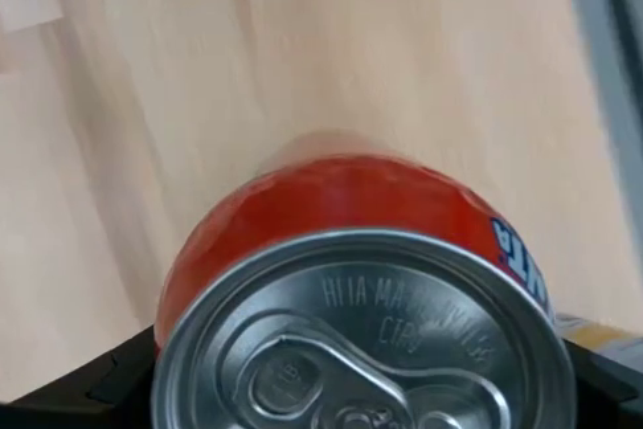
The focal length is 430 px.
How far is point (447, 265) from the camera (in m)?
0.07
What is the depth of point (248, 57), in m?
0.21
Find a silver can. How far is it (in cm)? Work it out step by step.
Pixel: (364, 359)
Edge pixels: (163, 352), (565, 352)
Apparent size = 565 - 163 = 402 px
Actual size ≈ 6.4 cm
Distance = focal length · actual size / apparent size = 430 · 6.4 / 402 = 6.8 cm
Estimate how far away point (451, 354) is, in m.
0.07
